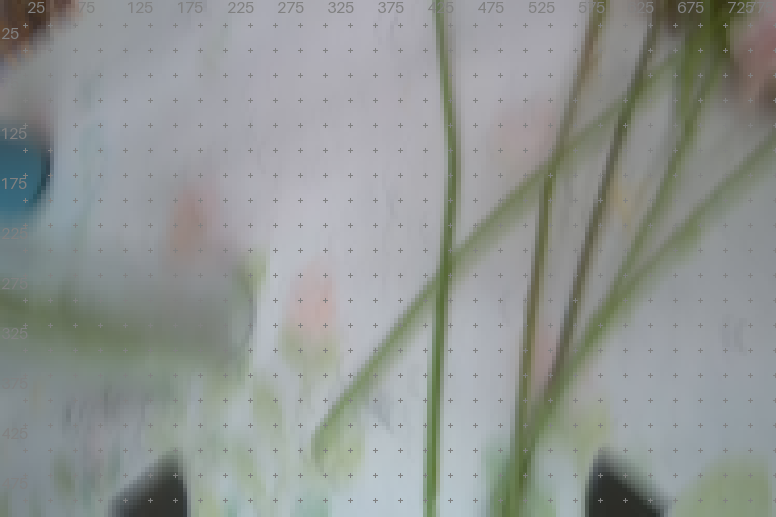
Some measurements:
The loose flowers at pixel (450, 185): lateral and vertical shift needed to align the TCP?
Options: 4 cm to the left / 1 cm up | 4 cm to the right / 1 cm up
4 cm to the right / 1 cm up

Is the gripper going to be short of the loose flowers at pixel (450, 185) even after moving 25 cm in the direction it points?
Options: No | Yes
No

